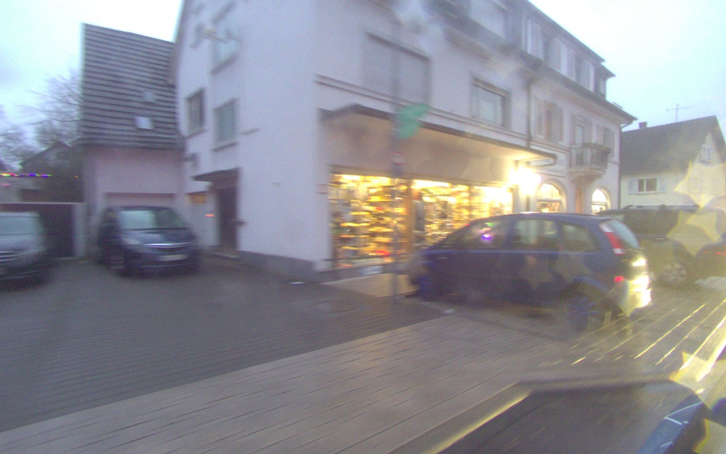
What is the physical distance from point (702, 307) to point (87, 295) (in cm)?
1071

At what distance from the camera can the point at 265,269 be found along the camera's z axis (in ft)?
33.2

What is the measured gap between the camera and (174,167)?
15511 millimetres

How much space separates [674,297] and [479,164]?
6.77m

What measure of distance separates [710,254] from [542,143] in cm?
865

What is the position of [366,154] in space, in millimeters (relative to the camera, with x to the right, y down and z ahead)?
(85, -1722, 9657)

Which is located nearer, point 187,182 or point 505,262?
point 505,262

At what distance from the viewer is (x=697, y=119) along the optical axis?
3436cm

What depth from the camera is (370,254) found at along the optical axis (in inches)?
394

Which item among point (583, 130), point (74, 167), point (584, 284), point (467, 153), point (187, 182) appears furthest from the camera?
point (583, 130)

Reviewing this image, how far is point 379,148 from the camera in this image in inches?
391

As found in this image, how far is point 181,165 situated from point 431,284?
493 inches

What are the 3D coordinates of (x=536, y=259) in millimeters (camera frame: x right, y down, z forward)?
(2587, 459, 5802)

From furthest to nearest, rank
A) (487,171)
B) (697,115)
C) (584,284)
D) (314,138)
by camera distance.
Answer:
(697,115) > (487,171) > (314,138) > (584,284)

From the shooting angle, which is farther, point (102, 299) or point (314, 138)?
point (314, 138)

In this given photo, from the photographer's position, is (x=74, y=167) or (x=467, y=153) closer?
(x=467, y=153)

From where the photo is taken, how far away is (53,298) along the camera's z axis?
668 cm

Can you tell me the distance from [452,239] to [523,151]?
795 centimetres

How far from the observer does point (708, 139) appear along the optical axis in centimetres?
3222

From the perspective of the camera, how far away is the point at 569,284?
5731 mm

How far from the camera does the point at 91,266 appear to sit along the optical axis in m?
10.5

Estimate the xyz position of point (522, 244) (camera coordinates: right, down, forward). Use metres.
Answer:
(2.51, 0.26, 6.15)

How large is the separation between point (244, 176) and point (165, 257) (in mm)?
3500
